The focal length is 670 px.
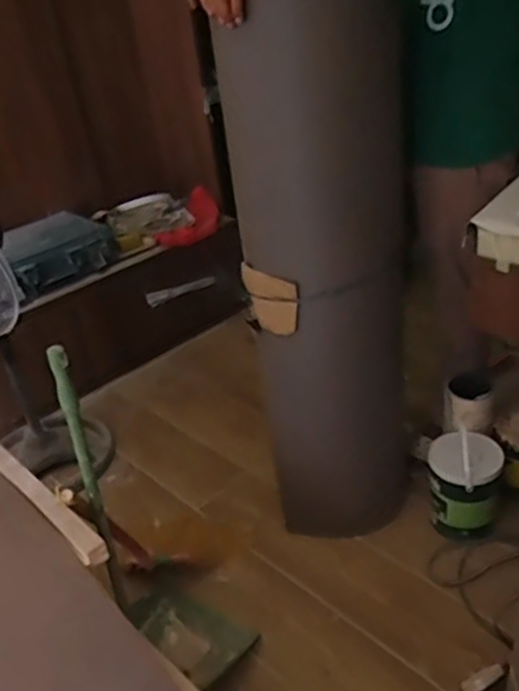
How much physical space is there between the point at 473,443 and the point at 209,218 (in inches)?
53.98

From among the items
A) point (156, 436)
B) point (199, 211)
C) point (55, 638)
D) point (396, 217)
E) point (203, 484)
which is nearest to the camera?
point (55, 638)

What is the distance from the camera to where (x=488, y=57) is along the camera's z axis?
1298mm

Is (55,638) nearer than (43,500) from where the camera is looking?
Yes

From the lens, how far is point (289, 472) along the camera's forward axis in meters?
1.619

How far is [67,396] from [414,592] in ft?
3.069

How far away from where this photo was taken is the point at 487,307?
1333mm

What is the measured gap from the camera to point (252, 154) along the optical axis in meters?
1.277

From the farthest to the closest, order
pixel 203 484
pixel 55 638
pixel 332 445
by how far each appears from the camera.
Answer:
pixel 203 484
pixel 332 445
pixel 55 638

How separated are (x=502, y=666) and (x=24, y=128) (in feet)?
7.480

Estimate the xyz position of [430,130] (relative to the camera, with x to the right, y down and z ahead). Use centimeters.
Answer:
(34.5, -43.3, 136.5)

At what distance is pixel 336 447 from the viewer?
5.250ft

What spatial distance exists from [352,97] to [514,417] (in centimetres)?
86.3

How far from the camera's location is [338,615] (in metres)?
1.459

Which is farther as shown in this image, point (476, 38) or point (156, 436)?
point (156, 436)

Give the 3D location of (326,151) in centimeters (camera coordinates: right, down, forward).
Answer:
(12.9, -37.4, 130.6)

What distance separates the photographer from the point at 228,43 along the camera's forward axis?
1.137 m

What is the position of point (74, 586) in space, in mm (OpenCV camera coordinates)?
(-267, 347, 944)

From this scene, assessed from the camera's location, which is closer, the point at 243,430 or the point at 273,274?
the point at 273,274

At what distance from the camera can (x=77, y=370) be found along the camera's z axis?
2240 millimetres

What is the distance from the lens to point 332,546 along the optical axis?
1622 millimetres

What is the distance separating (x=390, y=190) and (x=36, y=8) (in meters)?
1.603

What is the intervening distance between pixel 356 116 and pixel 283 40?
232mm
